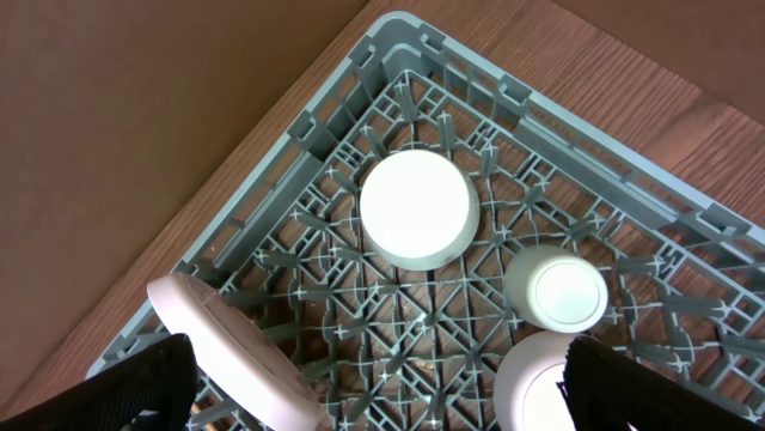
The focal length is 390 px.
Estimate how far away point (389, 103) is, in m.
0.45
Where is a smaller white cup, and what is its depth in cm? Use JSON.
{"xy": [556, 289], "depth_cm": 28.8}
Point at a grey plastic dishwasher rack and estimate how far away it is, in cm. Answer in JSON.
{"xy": [395, 54], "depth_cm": 42.4}
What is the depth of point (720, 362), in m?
0.34
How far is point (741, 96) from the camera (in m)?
0.38
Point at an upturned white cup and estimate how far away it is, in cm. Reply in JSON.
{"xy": [418, 206], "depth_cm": 34.9}
